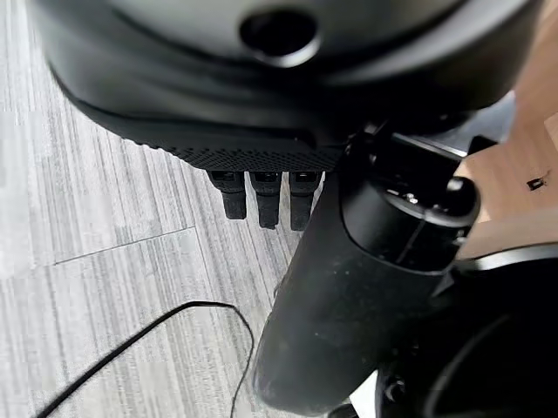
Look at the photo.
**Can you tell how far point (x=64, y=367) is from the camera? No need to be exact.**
Around 54 centimetres

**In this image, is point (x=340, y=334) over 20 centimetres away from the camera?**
No

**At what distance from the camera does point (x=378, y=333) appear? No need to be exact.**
Around 7 centimetres

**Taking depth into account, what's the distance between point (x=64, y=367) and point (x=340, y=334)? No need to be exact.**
Around 72 centimetres

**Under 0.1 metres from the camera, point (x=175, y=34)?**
Yes

